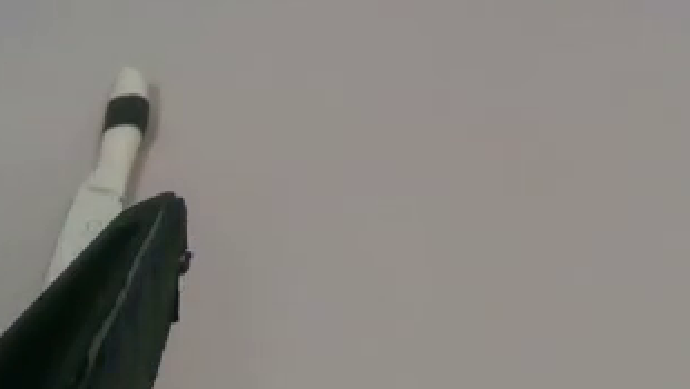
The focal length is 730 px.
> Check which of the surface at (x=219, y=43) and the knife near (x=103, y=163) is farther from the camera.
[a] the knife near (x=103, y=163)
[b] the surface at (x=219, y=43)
[b]
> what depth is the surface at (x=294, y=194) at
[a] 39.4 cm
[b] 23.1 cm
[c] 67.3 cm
[a]
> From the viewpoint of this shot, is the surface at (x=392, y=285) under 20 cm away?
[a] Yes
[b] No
[b]
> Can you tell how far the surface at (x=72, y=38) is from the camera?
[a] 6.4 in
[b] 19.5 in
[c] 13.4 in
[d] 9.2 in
[b]
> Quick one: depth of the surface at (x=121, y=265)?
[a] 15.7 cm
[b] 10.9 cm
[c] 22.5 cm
[b]
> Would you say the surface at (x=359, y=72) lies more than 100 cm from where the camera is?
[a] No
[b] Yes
[a]
